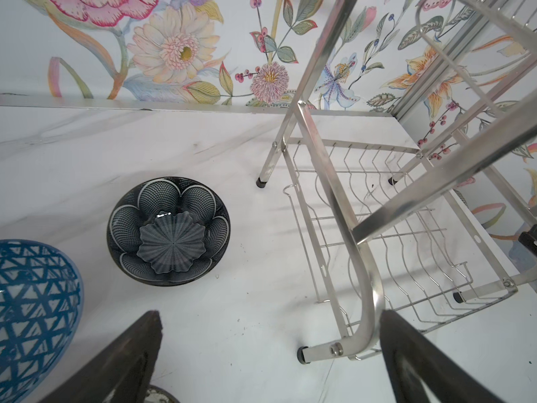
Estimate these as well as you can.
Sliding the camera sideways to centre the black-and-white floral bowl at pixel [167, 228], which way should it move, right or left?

Left.

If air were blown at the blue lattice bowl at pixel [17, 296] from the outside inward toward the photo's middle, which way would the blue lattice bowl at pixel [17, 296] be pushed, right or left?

Right.

